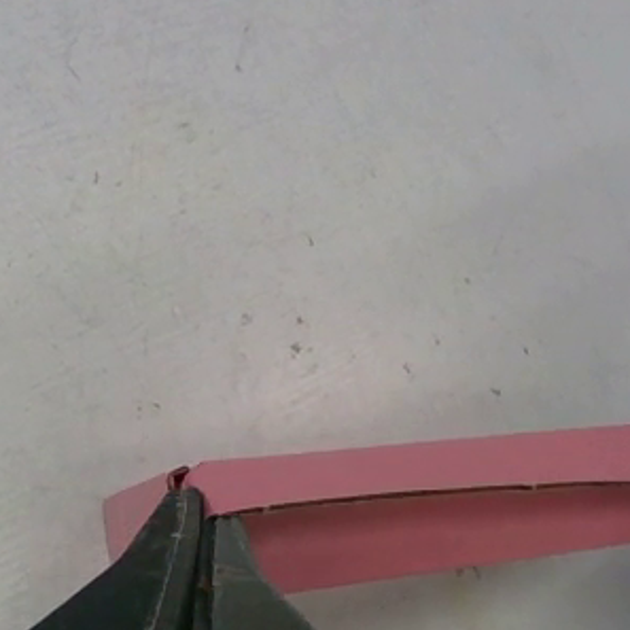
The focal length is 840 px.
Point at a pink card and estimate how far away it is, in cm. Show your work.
Location: (340, 518)
Edge pixels: (427, 444), (438, 569)
Size in pixels = √((438 - 427)² + (569 - 444)²) = 125 px
Real size ≈ 2.6 cm
Depth = focal length × real size / size in pixels = 840 × 2.6 / 125 = 17.5 cm
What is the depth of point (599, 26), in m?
0.34
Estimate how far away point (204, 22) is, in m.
0.29
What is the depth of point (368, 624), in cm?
24.1
